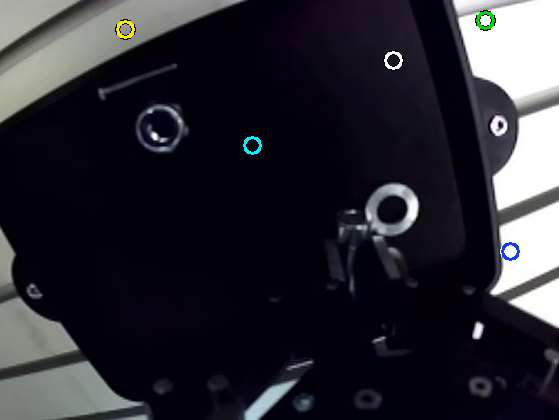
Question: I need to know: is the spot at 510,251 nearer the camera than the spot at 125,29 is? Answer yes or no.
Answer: No.

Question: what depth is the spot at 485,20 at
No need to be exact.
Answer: 6 in or so.

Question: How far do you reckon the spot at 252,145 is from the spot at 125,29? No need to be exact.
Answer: They're about 3 in apart.

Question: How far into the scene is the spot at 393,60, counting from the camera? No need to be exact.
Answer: The camera is 6 in from the spot at 393,60.

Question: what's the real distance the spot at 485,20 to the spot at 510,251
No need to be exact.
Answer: Roughly 4 in in a straight line.

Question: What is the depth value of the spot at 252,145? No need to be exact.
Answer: The depth is 6 in.

